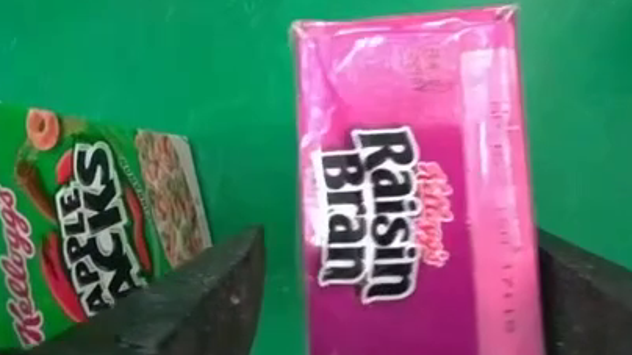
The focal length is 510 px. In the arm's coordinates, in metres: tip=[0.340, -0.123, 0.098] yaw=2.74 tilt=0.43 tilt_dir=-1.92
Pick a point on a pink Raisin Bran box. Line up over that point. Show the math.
Pink Raisin Bran box: pixel (410, 210)
Where the gripper would land: (390, 246)
Offset right in the image ~ 0.002 m
Offset up in the image ~ 0.008 m
Image right, in the arm's axes = (cos(yaw), sin(yaw)) = (cos(2.74), sin(2.74)) = (-0.920, 0.391)
Image up, in the arm's axes = (-sin(yaw), cos(yaw)) = (-0.391, -0.920)
Move = offset right * image right + offset up * image up = 0.002 * (-0.920, 0.391) + 0.008 * (-0.391, -0.920) = (-0.005, -0.007) m
Target = tip + move = (0.340, -0.123) + (-0.005, -0.007) = (0.335, -0.130) m
Length of the move = sqrt((-0.005)**2 + (-0.007)**2) = 0.009 m
Lined up before the move (within 0.02 m)? 0.009 < 0.02, so yes
